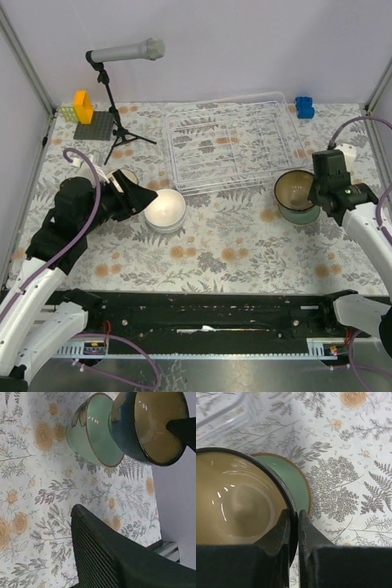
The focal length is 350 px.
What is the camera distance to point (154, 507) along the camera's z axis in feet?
2.752

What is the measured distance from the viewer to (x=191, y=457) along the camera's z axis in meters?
0.878

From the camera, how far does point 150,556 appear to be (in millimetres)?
94

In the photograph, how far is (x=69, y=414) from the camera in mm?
591

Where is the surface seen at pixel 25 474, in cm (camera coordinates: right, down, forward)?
(-10.3, -2.2, 48.7)

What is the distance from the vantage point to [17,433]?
47.8 centimetres

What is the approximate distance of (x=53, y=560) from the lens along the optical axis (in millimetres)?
524

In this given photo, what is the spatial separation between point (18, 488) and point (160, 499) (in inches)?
20.72

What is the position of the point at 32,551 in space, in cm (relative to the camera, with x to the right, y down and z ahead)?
(-9.2, 8.6, 48.7)

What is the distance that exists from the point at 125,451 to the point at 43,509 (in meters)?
0.146

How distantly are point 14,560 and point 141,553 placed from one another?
388 mm

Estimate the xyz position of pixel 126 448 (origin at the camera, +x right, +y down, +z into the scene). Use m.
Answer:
(0.034, -0.054, 0.462)

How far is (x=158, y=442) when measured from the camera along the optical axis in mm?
506

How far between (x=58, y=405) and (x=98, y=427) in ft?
0.245

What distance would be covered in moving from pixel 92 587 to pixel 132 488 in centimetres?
65.6

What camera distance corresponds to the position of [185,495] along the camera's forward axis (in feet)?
2.957

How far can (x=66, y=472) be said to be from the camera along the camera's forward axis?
57.1 cm

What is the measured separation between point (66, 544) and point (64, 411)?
0.711 feet
